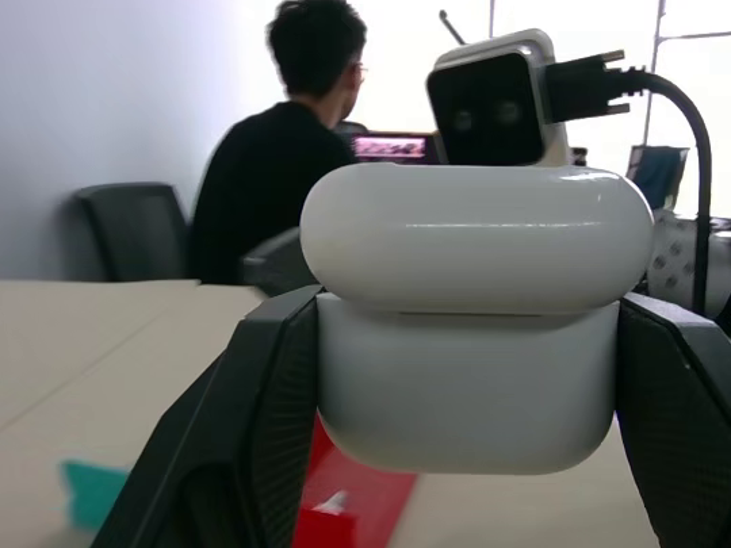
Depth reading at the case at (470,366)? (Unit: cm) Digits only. 9
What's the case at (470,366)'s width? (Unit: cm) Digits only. 5
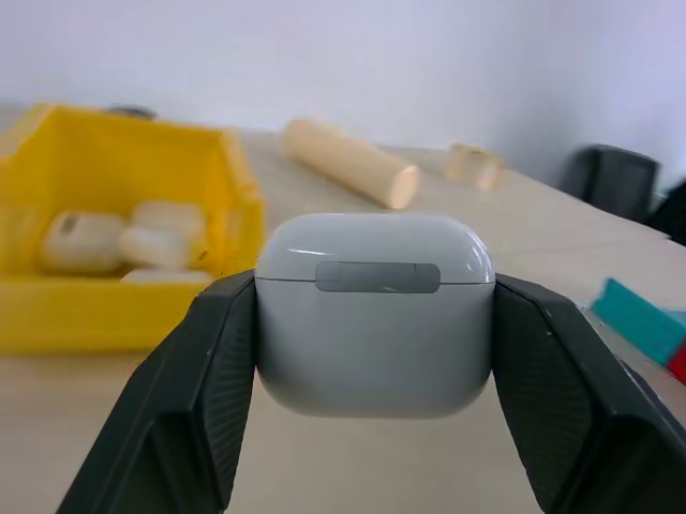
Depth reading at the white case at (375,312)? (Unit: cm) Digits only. 9
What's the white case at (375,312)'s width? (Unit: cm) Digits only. 5
